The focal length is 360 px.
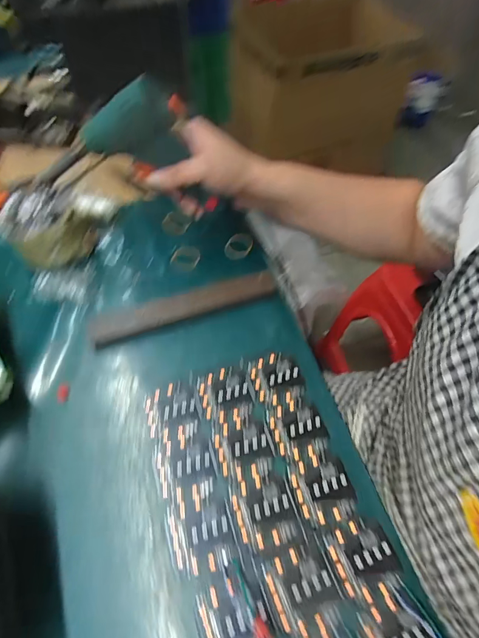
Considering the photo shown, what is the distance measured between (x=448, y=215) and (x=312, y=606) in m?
0.353

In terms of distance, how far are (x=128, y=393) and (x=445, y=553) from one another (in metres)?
0.289

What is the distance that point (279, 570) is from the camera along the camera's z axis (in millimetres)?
278

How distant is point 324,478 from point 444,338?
0.155 m

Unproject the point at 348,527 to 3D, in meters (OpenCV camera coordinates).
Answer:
(0.089, 0.172, 0.293)

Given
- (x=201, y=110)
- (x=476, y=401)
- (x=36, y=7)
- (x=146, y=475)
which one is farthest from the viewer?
(x=201, y=110)

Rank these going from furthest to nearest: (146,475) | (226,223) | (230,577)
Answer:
(226,223)
(146,475)
(230,577)

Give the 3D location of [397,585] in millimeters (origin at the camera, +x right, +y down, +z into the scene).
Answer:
(121, 204, 271)

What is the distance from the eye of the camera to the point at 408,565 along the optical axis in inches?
11.00

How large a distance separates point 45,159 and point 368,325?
981mm

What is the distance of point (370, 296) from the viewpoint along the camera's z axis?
2.745ft

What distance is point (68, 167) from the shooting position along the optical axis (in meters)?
0.387

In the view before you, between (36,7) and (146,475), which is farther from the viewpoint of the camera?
(36,7)

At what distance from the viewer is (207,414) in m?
0.346

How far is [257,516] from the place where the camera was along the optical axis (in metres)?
0.298

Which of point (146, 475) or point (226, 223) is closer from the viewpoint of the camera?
point (146, 475)

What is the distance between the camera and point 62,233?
0.410 metres

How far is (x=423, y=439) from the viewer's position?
9.90 inches

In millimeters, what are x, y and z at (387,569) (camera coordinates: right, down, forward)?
(116, 196, 277)

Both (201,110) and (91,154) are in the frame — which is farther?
(201,110)

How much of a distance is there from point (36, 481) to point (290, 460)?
0.226 m

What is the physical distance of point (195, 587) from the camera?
0.274m

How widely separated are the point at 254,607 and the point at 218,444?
12.3cm
